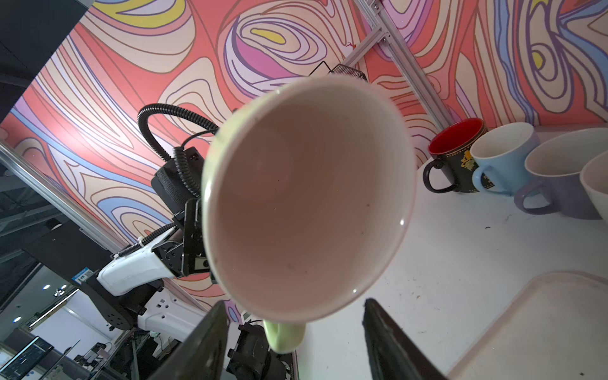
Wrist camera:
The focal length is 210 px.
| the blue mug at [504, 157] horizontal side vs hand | Right. |
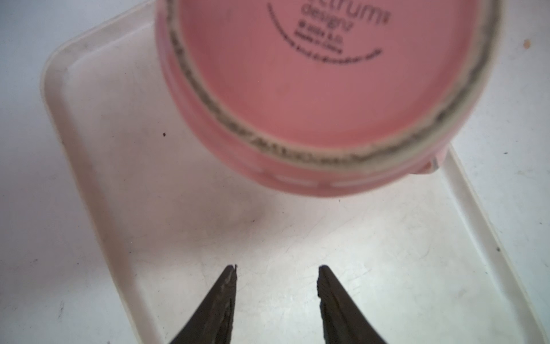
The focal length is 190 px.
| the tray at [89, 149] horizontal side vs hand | Left. |
